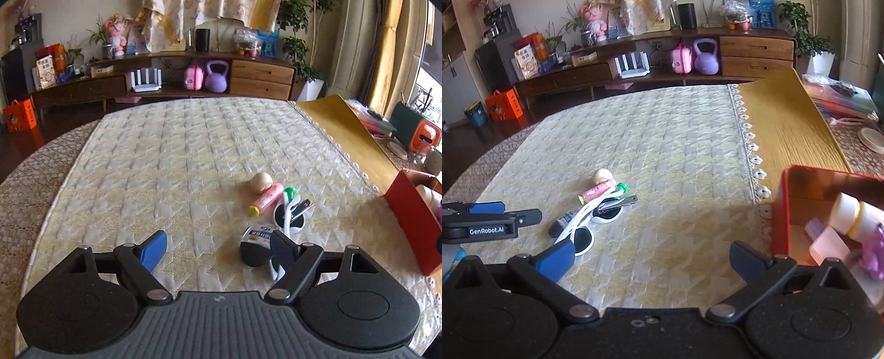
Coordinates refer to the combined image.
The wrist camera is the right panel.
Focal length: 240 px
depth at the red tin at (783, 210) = 0.211 m
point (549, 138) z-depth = 0.524 m
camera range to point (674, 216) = 0.303 m
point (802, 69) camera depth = 1.295 m
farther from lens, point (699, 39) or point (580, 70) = point (580, 70)
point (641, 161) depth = 0.398 m
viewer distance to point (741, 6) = 1.244 m
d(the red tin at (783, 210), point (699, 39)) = 1.603 m
